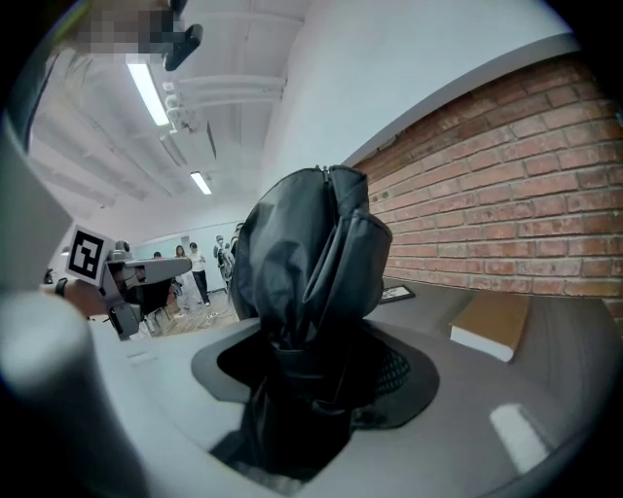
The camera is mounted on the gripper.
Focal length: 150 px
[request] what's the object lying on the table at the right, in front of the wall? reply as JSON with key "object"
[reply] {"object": "brown book"}
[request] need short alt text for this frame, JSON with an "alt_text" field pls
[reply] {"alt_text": "Fisheye wrist-camera view of a black bag on a grey table, with people in the background of the room"}
[request] i need the depth for the spot at pixel (x=197, y=234)
In m, please. Round it. Answer in JSON.
[reply] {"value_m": 3.4}
[request] Determine the distance from the spot at pixel (x=259, y=141) to the spot at pixel (x=317, y=275). In m, please. Round it. Answer in JSON.
[reply] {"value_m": 3.1}
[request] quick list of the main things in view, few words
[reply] black bag, brown book, table, brick wall, fiducial marker, people, ceiling lights
